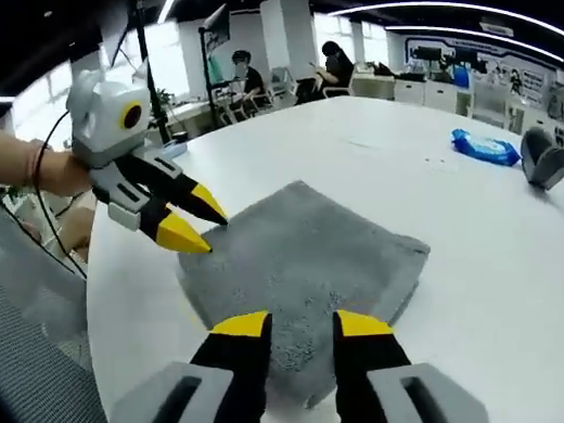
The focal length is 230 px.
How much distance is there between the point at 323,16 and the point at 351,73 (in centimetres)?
395.1

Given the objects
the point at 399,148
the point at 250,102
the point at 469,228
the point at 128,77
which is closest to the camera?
the point at 469,228

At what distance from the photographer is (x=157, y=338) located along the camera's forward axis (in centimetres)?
16.7

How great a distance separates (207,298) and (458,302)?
222 mm

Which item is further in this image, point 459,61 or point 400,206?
point 459,61

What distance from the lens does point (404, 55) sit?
4.949m

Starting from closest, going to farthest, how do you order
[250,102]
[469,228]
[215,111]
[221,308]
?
[221,308] < [469,228] < [215,111] < [250,102]

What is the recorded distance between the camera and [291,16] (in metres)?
3.252

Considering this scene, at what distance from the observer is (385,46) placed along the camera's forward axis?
198.74 inches

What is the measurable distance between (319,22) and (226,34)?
451.7 cm

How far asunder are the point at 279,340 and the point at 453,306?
0.153 metres

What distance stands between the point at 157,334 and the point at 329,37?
6357mm

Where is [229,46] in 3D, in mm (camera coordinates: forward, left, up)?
(3863, 1174, 3510)

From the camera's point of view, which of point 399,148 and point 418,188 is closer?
point 418,188

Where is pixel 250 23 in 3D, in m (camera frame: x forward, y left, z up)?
(3.797, 0.786, 4.184)

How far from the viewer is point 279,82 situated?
11.814ft

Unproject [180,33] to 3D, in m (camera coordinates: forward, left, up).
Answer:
(3.293, 2.153, 3.643)

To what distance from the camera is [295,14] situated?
3.265 m

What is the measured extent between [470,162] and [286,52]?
14.315ft

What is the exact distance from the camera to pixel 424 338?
0.134m

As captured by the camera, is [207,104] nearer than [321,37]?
Yes

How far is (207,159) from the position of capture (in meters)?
0.528

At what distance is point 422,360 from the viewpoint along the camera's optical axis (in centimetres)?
12.0
